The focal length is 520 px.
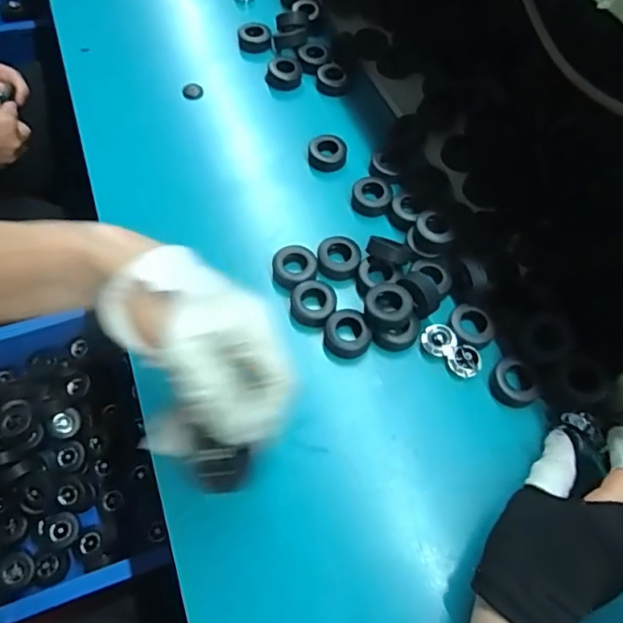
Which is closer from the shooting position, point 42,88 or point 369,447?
point 369,447

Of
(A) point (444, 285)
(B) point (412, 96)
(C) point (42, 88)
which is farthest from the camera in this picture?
(C) point (42, 88)

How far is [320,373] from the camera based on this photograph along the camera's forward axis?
1.338 feet

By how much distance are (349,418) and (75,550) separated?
15.36 inches

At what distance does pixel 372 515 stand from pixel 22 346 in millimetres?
490

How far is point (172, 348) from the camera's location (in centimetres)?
25.6

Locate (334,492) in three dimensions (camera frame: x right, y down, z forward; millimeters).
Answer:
(17, 127, 367)

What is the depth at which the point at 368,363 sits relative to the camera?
1.357ft

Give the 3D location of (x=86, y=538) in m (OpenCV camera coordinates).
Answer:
(-0.249, 0.252, 0.585)

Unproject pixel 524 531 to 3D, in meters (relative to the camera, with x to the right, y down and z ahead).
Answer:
(0.123, 0.127, 0.297)

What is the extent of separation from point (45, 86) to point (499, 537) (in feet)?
2.846

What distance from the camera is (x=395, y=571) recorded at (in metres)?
0.339

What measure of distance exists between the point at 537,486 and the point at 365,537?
0.118m

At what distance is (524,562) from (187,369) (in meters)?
0.213

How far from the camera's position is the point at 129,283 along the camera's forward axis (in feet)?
0.870

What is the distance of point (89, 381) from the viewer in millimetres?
648

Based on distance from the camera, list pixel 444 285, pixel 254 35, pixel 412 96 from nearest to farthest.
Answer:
pixel 444 285, pixel 412 96, pixel 254 35

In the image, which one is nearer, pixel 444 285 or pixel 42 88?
pixel 444 285

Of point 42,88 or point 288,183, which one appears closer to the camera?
point 288,183

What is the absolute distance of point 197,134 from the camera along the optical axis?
539 mm

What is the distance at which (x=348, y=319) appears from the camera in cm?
40.9

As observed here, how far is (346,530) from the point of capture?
0.357m

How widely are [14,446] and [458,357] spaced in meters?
0.497
